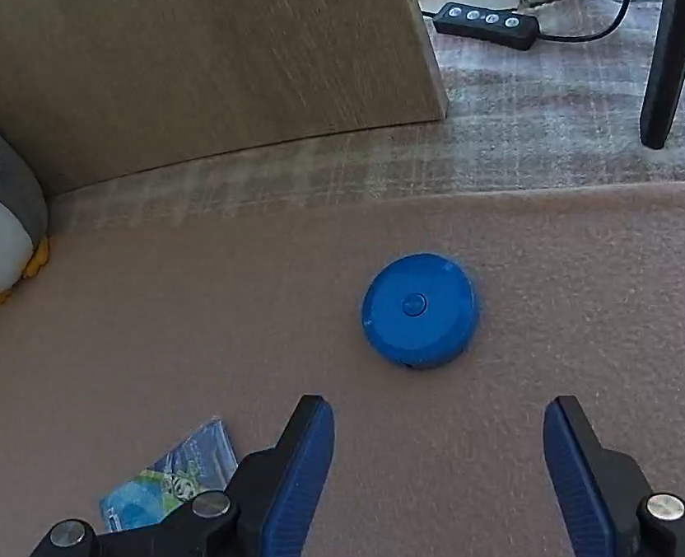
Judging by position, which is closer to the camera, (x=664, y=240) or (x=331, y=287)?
(x=664, y=240)

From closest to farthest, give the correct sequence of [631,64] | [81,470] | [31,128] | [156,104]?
[631,64]
[81,470]
[156,104]
[31,128]

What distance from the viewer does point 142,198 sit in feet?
1.206

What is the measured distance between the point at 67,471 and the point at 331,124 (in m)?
0.285

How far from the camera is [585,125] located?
22.9 cm

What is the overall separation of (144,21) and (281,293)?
7.16 inches

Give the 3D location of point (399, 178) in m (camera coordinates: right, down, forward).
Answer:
(0.030, -0.053, 0.266)

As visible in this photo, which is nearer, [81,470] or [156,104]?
[81,470]

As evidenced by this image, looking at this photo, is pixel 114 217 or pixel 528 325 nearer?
pixel 528 325

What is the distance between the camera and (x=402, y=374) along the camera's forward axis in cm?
21.7

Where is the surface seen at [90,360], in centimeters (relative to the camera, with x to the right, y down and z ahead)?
(-17.8, 5.5, 32.0)

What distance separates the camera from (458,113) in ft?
0.879

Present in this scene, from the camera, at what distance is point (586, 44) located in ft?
0.820

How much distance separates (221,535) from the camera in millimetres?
75

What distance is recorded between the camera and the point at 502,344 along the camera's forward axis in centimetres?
20.2

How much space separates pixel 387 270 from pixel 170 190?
20.4 cm

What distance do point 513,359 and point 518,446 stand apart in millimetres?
36

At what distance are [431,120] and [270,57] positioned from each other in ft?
0.321

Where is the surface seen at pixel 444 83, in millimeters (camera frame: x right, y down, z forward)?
(54, -109, 266)

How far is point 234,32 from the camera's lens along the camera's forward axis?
25.3 cm

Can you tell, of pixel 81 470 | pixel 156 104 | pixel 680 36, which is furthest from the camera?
pixel 156 104

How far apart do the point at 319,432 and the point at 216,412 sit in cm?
16.0

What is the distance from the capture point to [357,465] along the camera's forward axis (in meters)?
0.209
